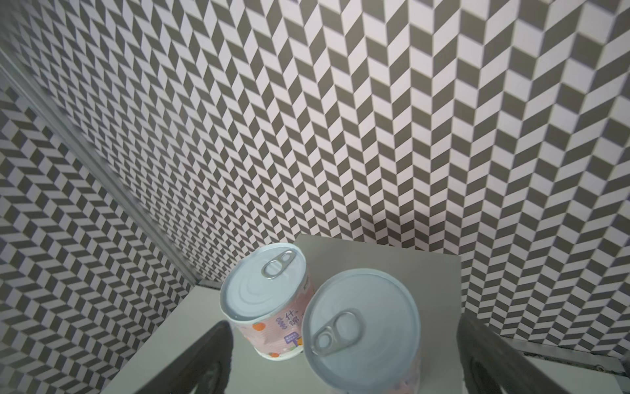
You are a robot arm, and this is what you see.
[request] Give the depth of the spot at (x=430, y=97) relative to the camera. Report lengths in mm. Format: JSON
[reply] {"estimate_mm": 276}
[request] What's the distance to the spot at (x=576, y=372) from the camera position, in mm? Format: JSON
[reply] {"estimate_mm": 402}
[request] Let me know the depth of the spot at (x=431, y=22). Report lengths in mm. Format: JSON
[reply] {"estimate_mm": 236}
